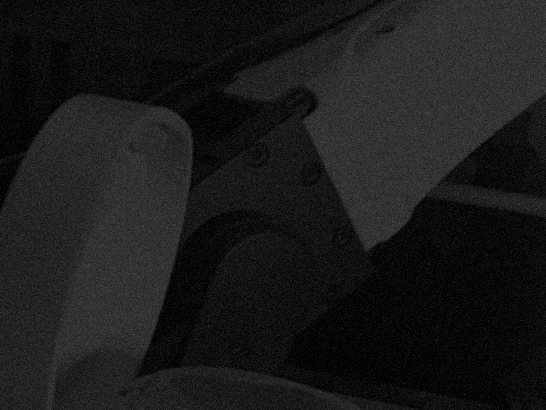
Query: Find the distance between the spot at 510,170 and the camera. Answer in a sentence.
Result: In camera coordinates, the spot at 510,170 has a depth of 70.9 centimetres.
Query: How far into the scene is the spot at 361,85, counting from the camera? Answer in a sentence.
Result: From where the picture was taken, the spot at 361,85 is about 20.4 centimetres away.
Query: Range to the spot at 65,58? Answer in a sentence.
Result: The spot at 65,58 lies at roughly 74.8 centimetres from the camera.
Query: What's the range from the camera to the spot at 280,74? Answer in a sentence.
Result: The spot at 280,74 has a depth from the camera of 22.0 centimetres.
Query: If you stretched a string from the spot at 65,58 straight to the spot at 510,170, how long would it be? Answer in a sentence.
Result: A straight line from the spot at 65,58 to the spot at 510,170 would be 46.1 centimetres long.
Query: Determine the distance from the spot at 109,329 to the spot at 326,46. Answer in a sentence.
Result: The real-world distance between the spot at 109,329 and the spot at 326,46 is approximately 14.0 centimetres.
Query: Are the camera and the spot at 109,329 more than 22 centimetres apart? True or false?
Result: false
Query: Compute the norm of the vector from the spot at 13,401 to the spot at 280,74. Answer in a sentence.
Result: The spot at 13,401 and the spot at 280,74 sit about 16.0 centimetres from each other.
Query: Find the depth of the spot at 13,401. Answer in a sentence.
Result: Relative to the camera, the spot at 13,401 sits at a depth of 7.3 centimetres.
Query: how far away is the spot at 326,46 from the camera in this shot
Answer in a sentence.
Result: The picture puts the spot at 326,46 at a depth of 22.0 centimetres.
